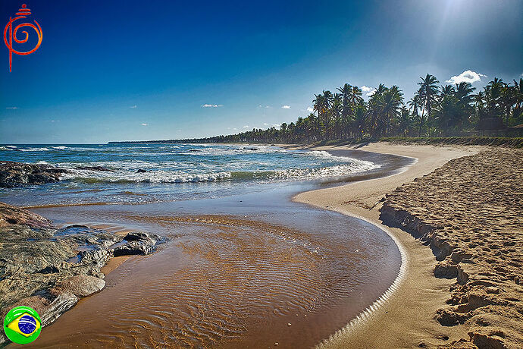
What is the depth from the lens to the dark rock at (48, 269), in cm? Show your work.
Opposite edges: (38, 271), (59, 269)
Actual size across the line of sight ≈ 33.9 cm
Size in pixels = √((59 − 38)² + (271 − 269)²) = 21 px
Focal length ≈ 270 px
Depth = focal length × actual size ÷ size in pixels = 270 × 33.9 ÷ 21 = 435.9 cm
